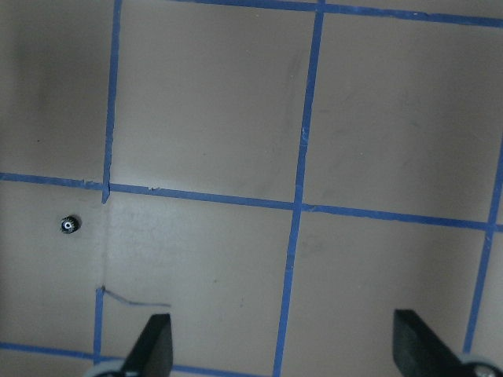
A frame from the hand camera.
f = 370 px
1. Determine whether the small black bearing gear is within 300 mm of the end-effector fingertips. Reply YES or NO.
NO
